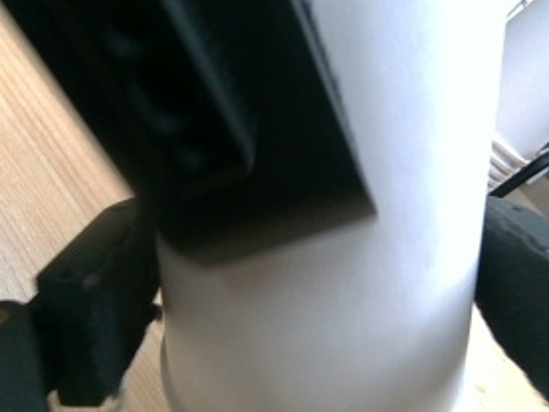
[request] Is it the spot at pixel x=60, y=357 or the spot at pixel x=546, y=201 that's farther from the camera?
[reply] The spot at pixel x=546, y=201
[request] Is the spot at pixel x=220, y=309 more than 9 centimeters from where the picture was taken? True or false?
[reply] False
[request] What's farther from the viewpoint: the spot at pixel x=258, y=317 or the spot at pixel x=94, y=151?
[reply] The spot at pixel x=94, y=151
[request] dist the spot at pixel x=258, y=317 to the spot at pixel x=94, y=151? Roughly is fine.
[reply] 16 centimeters
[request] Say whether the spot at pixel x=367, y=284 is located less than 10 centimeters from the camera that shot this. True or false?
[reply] True
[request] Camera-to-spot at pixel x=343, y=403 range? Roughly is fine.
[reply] 7 centimeters
